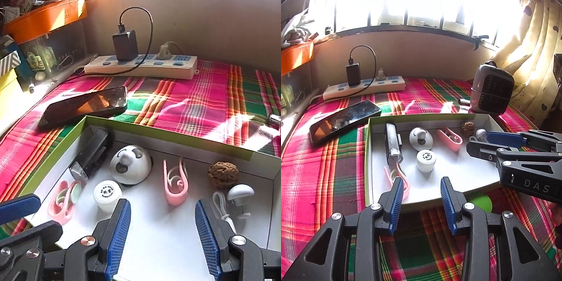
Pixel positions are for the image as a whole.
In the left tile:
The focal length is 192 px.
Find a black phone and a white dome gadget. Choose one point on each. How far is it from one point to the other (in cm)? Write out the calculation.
Black phone: at (85, 106), depth ≈ 29.1 cm
White dome gadget: at (131, 164), depth ≈ 18.9 cm
Difference across the image ≈ 13.0 cm
Depth difference = 29.1 - 18.9 = 10.2 cm
Straight-line distance = √(difference across the image² + depth difference²) = √(13.0² + 10.2²) = 16.5 cm
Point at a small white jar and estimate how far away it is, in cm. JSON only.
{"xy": [107, 195], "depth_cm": 16.9}
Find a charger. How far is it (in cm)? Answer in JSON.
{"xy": [125, 46], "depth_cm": 35.1}
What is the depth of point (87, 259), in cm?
6.8
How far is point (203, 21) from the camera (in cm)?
37.4
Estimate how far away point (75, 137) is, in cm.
21.8
